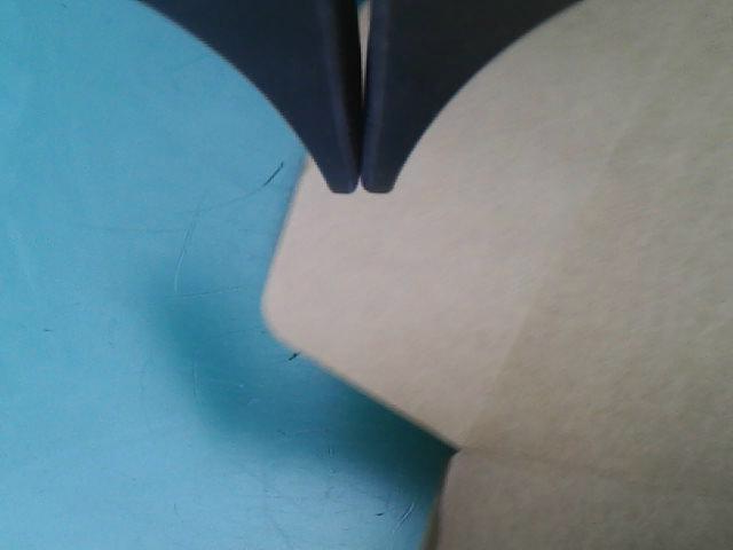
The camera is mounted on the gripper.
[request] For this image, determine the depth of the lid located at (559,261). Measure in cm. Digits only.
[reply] 23.6
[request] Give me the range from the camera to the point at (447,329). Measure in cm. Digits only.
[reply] 24.6
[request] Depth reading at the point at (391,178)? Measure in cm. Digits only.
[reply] 10.9
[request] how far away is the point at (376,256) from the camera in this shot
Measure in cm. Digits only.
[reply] 23.2
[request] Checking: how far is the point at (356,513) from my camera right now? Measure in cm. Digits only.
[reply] 28.6
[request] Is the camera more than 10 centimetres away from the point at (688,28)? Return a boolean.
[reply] True
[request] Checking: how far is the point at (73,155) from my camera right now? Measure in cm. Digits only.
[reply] 21.2
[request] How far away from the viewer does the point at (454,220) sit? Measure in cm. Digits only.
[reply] 22.8
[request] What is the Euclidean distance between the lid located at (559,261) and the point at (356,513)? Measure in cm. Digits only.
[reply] 15.8
